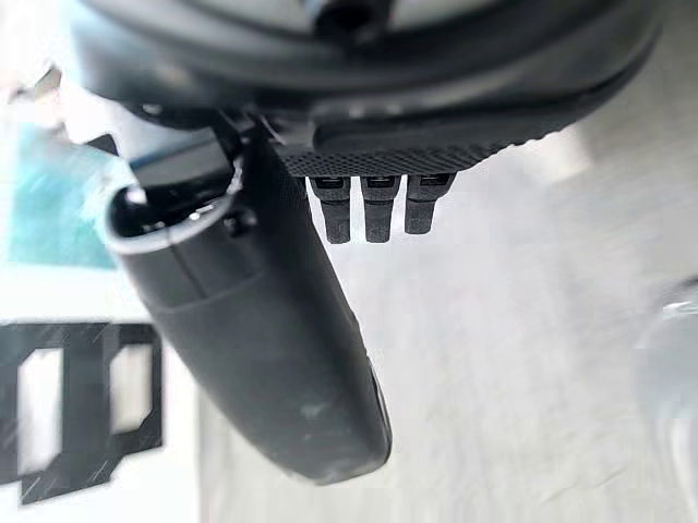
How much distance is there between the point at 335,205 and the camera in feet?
0.492

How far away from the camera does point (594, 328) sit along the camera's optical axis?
0.547m

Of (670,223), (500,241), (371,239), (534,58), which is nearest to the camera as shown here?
(534,58)

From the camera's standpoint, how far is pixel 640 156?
20.65 inches

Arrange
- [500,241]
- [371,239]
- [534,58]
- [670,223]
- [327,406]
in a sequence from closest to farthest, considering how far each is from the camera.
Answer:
[534,58] < [327,406] < [371,239] < [670,223] < [500,241]

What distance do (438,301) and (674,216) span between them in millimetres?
417

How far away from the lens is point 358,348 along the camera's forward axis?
74 mm

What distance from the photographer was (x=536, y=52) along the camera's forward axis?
0.044 meters

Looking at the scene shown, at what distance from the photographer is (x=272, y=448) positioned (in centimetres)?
6.8

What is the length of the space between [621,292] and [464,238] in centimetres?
28.8

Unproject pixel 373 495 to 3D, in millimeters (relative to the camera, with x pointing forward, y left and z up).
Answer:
(815, -52, -569)

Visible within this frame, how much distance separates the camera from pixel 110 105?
4.7 cm

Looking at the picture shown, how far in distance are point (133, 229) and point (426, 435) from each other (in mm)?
806

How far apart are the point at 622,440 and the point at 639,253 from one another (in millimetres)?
296

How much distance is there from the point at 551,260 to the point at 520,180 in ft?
0.558

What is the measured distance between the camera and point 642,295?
510 mm

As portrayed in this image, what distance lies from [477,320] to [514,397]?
0.505ft

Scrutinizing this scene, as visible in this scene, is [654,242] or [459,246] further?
[459,246]

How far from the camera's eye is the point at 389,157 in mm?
79

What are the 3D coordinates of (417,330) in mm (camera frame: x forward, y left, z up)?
(777, -152, -155)

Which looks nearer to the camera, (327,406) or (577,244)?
(327,406)

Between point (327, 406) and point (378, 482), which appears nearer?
point (327, 406)

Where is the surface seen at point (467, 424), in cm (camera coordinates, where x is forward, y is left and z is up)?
(67.2, -23.4, -32.5)
